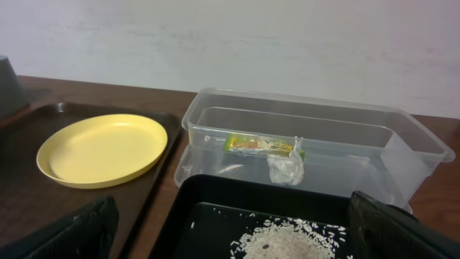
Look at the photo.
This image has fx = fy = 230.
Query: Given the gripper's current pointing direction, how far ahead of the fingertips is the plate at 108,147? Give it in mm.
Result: approximately 259 mm
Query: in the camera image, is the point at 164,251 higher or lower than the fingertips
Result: lower
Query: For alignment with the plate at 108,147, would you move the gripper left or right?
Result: left
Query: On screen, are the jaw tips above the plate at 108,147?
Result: no
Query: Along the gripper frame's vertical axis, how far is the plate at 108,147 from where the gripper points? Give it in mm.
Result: down: 115 mm
